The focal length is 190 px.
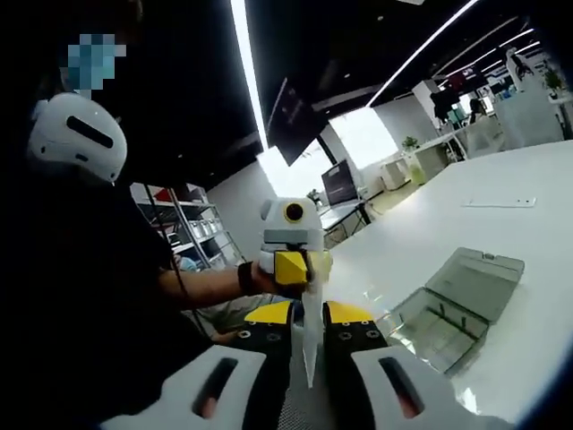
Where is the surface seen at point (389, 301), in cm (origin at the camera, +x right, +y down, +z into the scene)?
(18.9, 17.8, 35.0)

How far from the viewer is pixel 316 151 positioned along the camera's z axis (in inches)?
179.20

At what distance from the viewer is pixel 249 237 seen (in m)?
4.433

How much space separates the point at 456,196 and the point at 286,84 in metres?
0.936

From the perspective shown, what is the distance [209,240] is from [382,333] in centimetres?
300.4

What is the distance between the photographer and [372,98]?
437.2 centimetres

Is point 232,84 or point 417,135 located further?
point 417,135

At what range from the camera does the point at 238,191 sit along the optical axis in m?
4.444

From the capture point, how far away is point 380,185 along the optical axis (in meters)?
4.703

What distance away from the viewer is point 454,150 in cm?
282.7

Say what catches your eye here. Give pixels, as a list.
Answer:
- desk [501, 242]
- divider [310, 345]

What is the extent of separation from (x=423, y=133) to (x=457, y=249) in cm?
616.5

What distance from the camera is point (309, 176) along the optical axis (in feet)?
14.841

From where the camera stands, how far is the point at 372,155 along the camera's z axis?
15.409 feet

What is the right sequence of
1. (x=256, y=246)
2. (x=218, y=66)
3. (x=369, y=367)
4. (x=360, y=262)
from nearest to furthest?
(x=369, y=367) → (x=360, y=262) → (x=218, y=66) → (x=256, y=246)

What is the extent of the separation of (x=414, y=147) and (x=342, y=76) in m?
2.343

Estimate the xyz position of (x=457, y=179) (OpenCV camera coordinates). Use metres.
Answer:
(0.767, -0.195, 0.685)

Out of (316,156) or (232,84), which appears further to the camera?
(316,156)
